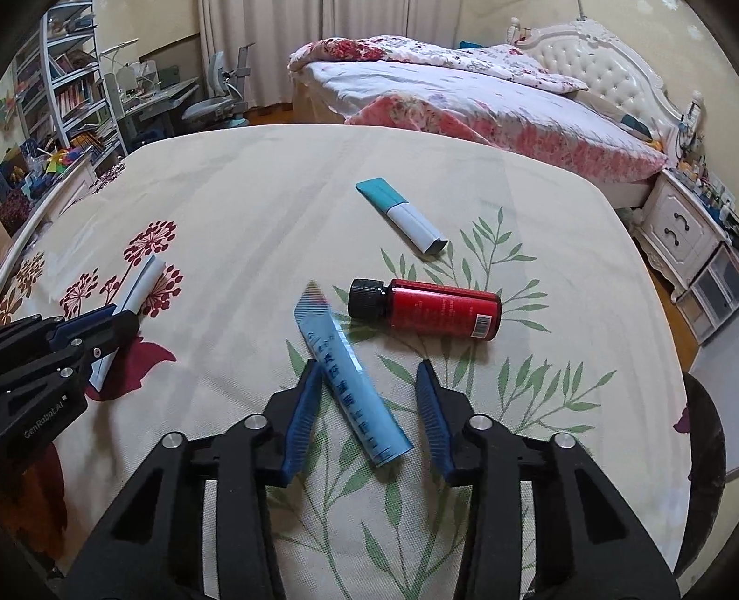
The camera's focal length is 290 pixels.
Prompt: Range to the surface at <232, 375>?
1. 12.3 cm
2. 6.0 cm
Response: 1.

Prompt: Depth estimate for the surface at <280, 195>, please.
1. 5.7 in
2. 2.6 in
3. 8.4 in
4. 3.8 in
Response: 3.

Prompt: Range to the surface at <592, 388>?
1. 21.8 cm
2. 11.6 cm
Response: 2.

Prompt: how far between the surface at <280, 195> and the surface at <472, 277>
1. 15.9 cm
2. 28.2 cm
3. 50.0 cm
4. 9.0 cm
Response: 1.

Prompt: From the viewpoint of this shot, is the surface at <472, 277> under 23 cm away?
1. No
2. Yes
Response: 2.

